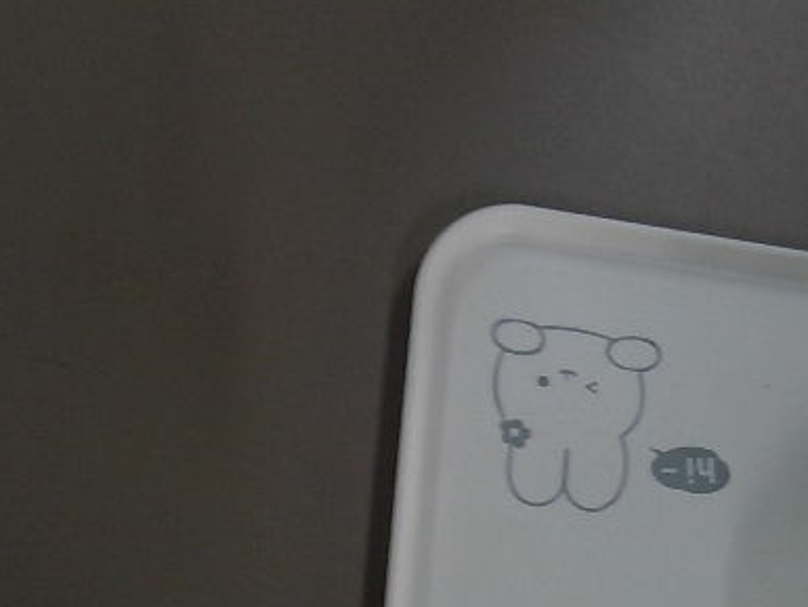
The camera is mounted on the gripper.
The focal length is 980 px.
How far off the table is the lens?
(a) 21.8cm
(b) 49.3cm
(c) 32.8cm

(c) 32.8cm

